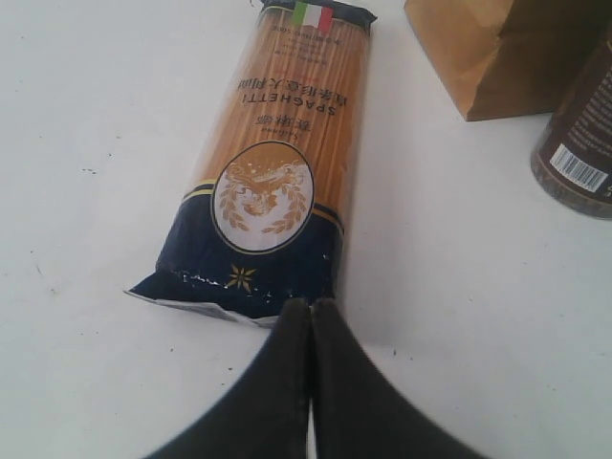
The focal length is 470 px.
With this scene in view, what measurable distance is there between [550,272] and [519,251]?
0.060ft

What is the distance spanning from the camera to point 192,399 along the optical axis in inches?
8.18

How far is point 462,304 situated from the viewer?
24.3 cm

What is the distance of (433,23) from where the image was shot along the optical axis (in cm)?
35.9

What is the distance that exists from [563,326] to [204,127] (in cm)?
24.1

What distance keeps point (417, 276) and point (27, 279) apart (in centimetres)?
20.0

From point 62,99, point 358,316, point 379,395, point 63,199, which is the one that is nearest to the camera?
point 379,395

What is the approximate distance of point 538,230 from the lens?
277 mm

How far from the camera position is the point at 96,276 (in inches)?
9.51

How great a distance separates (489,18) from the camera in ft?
0.934

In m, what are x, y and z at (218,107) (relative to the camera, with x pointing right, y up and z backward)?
(-0.061, 0.070, -0.331)

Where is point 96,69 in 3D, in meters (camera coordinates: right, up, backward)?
(-0.154, 0.102, -0.349)

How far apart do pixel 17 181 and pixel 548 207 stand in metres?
0.317

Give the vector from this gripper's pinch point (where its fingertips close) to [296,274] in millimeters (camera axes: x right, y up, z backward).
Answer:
(-6, 0, -106)

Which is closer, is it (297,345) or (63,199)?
(297,345)

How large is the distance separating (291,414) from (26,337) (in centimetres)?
19.9

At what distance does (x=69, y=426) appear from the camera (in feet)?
0.647

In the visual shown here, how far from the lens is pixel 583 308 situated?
246 millimetres

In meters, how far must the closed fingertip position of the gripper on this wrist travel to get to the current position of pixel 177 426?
0.115

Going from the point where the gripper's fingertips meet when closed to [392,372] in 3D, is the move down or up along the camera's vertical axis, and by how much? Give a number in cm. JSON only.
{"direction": "down", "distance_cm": 4.4}

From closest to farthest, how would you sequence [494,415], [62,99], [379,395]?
[379,395] < [494,415] < [62,99]

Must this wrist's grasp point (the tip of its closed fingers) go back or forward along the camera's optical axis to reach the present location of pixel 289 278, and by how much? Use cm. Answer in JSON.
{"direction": "forward", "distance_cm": 10.4}

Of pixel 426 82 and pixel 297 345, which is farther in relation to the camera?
pixel 426 82

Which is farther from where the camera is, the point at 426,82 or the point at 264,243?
the point at 426,82

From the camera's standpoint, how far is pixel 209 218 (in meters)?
0.237

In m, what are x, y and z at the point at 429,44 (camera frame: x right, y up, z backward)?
(0.097, 0.128, -0.370)

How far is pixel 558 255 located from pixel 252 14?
0.997ft
